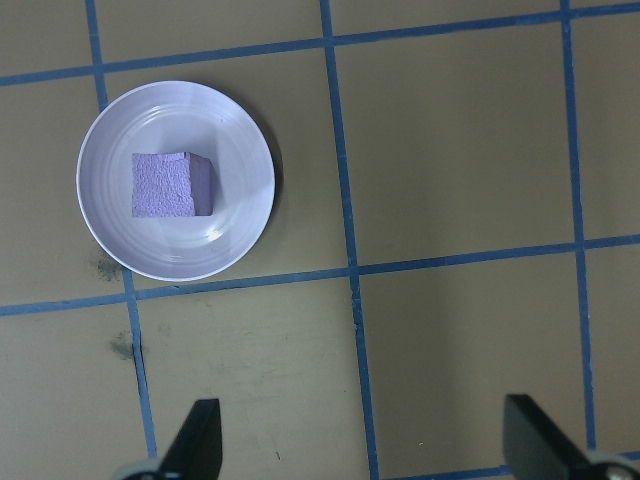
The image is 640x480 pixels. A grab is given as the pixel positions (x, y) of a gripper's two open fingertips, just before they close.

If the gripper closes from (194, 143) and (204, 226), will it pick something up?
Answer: Yes

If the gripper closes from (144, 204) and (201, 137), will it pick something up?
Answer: No

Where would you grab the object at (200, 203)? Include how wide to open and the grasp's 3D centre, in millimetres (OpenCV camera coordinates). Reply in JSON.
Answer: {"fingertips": [[131, 186], [216, 186]], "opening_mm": 83, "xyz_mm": [-148, -50, 450]}

